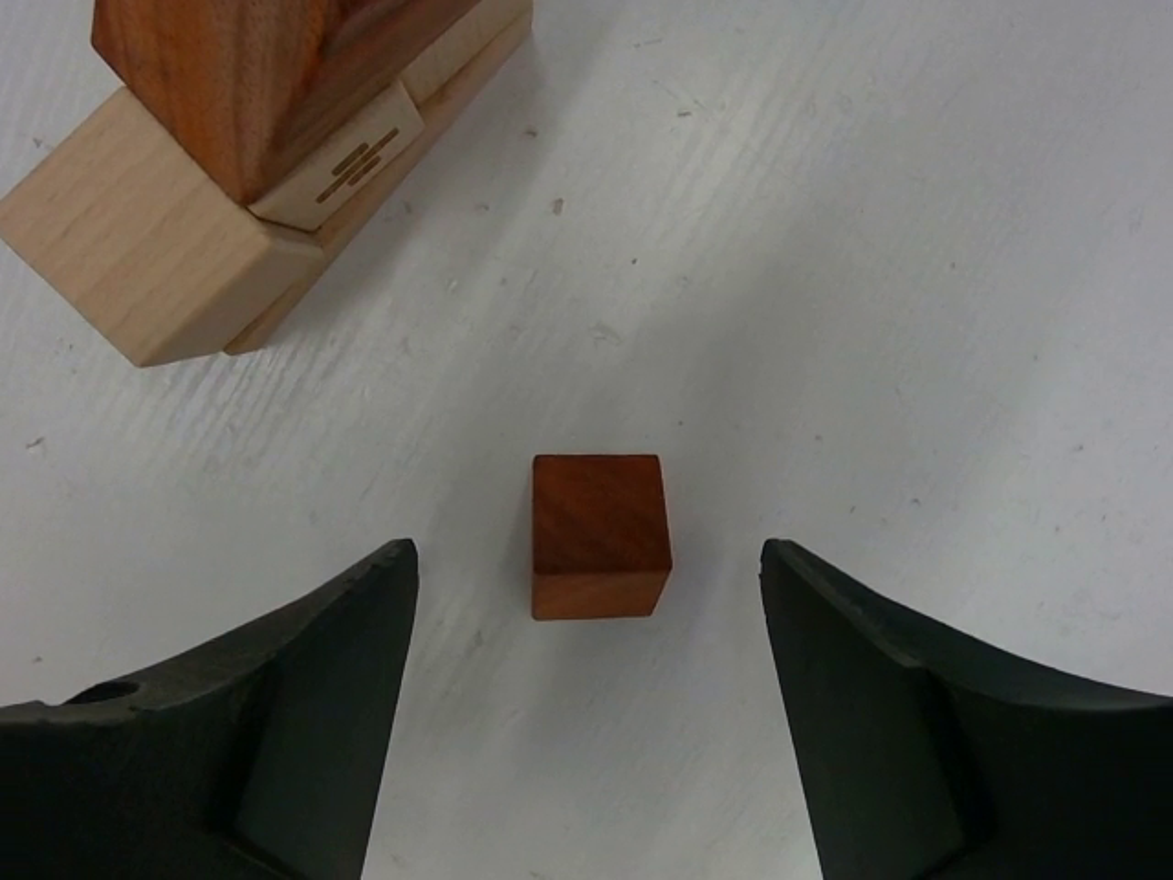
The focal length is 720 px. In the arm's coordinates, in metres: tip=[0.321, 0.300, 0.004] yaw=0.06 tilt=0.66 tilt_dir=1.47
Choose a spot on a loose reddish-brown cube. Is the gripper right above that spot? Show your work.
Loose reddish-brown cube: pixel (600, 532)
Going straight down, the gripper lands at: (594, 538)
Error right in the picture ≈ 0.001 m
Error up in the picture ≈ 0.002 m
Picture right, in the arm's axes = (cos(yaw), sin(yaw)) = (cos(0.06), sin(0.06)) = (0.998, 0.060)
Picture up, in the arm's axes = (-sin(yaw), cos(yaw)) = (-0.060, 0.998)
Move = error right × picture right + error up × picture up = 0.001 × (0.998, 0.060) + 0.002 × (-0.060, 0.998) = (0.001, 0.002) m
Target = tip + move = (0.321, 0.300) + (0.001, 0.002) = (0.322, 0.302) m
Length of the move = √(0.001² + 0.002²) = 0.002 m
Lined up (within 0.02 m)? 0.002 < 0.02, so yes
